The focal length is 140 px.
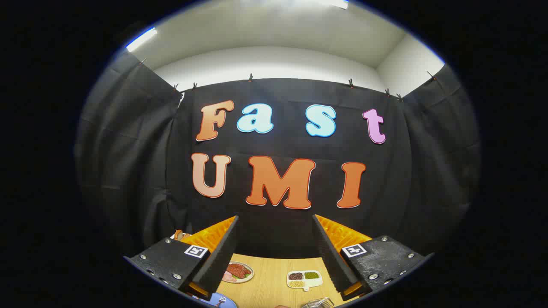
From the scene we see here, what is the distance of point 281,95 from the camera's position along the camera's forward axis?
784 mm

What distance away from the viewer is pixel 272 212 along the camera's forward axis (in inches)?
26.82

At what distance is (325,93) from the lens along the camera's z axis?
0.76m

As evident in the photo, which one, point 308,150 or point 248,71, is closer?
point 308,150

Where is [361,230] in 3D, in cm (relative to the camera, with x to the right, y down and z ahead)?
(48.5, 46.9, 60.4)

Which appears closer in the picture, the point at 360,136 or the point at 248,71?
the point at 360,136

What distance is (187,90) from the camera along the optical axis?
94.3 cm

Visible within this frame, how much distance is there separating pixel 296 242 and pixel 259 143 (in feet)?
2.18

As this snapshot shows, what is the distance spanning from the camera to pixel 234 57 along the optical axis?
980 millimetres

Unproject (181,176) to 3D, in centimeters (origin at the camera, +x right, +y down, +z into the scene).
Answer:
(-67.2, 13.5, 80.9)

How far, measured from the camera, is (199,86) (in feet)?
3.17

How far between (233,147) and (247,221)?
0.48 meters

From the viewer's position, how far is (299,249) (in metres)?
0.63

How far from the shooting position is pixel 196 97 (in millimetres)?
900

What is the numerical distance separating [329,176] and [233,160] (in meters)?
0.52

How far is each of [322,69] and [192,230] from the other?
66.96 inches
